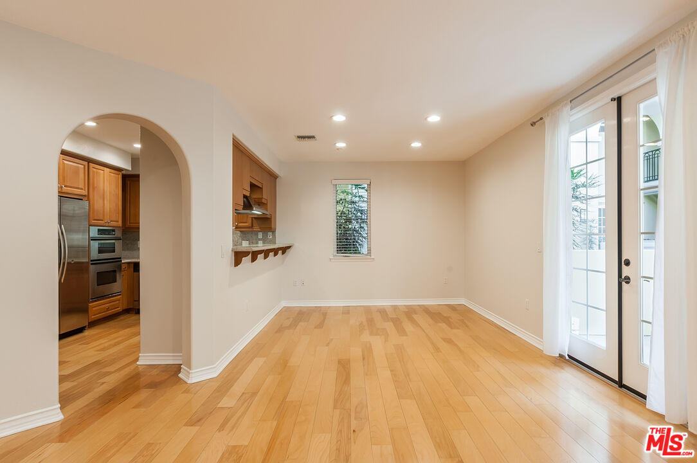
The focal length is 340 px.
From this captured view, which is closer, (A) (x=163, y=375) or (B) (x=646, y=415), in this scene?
(B) (x=646, y=415)

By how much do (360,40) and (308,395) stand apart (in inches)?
106

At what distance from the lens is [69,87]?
2355 millimetres

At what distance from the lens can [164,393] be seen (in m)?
2.71

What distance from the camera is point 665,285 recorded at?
2174mm

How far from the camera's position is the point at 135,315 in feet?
18.2

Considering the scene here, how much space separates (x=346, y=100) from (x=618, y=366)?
3.37 meters

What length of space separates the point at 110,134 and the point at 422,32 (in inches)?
174

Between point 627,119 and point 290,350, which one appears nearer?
point 627,119

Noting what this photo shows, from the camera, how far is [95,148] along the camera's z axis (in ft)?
15.9

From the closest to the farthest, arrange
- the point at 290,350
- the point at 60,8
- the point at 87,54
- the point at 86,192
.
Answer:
the point at 60,8, the point at 87,54, the point at 290,350, the point at 86,192

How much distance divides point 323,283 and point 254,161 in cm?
260

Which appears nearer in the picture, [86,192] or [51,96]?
[51,96]

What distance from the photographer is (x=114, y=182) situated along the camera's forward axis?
529 cm

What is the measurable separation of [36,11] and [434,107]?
3.23m

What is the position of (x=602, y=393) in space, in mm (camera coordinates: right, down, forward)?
(1999, 1274, 2654)

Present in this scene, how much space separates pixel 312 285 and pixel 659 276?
4.85m

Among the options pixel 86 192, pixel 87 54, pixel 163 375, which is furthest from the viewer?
pixel 86 192

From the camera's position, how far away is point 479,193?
18.3 feet

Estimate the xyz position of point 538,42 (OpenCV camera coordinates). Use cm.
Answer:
(134, -134, 238)

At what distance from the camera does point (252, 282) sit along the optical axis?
4336mm

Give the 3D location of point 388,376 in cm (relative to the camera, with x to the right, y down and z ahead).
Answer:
(36, 131, 303)

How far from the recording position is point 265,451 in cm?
197
